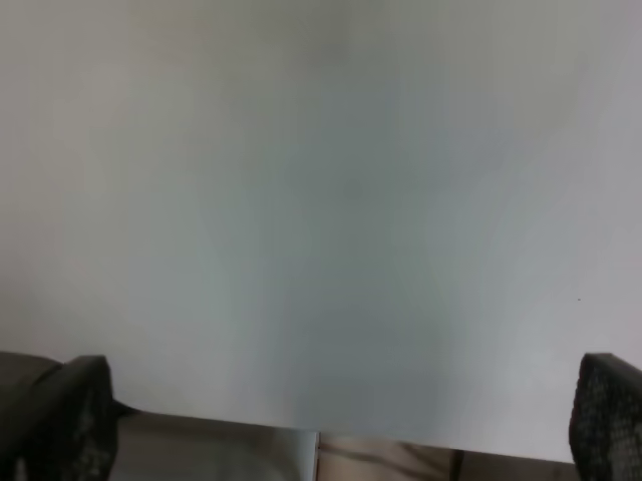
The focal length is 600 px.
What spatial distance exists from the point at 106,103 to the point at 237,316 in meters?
0.129

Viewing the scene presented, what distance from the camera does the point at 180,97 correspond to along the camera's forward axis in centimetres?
30.4

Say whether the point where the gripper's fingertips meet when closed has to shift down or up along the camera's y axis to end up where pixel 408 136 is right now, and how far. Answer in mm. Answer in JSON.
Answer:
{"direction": "up", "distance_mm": 83}

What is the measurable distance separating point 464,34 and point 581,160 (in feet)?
0.263

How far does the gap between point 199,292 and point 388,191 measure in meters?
0.115

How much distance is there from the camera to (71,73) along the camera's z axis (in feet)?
1.016

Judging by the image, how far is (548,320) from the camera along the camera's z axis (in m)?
0.304

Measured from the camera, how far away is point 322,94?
11.62 inches

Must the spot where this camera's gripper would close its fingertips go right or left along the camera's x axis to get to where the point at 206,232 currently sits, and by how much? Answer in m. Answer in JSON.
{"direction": "left", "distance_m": 0.064}

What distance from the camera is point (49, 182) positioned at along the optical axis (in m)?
0.324

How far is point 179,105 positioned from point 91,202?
72mm

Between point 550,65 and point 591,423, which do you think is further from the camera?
point 550,65

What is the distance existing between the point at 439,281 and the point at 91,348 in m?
0.196

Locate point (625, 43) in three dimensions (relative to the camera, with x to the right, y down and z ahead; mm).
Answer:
(137, -90, 273)

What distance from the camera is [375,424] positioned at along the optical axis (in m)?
0.329

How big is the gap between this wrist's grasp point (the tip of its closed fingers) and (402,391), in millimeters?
212

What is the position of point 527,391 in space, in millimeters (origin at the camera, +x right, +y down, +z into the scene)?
(107, 76, 313)

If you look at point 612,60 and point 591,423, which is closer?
point 591,423

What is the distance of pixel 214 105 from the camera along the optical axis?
303 mm

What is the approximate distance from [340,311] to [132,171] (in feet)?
0.428

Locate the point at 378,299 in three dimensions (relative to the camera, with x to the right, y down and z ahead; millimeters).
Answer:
(31, 28, 314)

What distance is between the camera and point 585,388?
0.373ft

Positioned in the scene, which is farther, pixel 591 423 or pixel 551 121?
pixel 551 121

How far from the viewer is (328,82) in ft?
0.964

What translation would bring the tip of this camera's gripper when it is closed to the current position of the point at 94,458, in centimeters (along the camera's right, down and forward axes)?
(-4.6, 0.8, -0.8)
